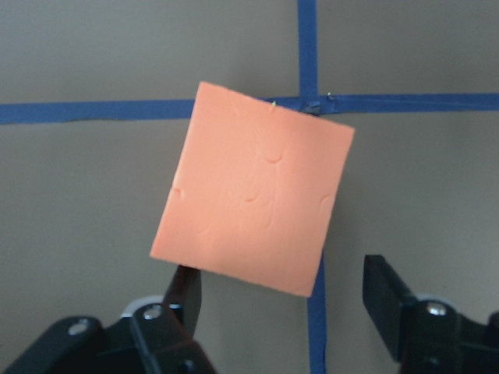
- How much jaw opening does the block require?
A. 3.3 cm
B. 5.7 cm
- B. 5.7 cm
